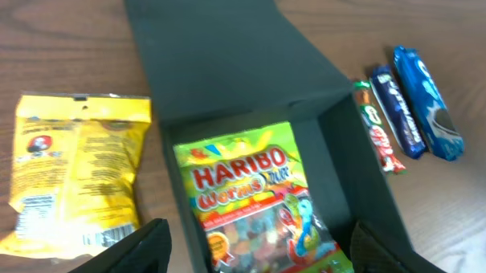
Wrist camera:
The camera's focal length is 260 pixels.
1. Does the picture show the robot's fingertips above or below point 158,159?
Below
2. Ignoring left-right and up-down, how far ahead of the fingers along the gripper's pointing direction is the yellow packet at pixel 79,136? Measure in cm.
Approx. 13.6 centimetres
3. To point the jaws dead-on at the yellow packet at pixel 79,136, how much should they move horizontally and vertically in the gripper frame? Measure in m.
0.159 metres to the left; 0.024 metres down
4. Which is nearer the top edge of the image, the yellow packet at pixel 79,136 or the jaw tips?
The yellow packet at pixel 79,136
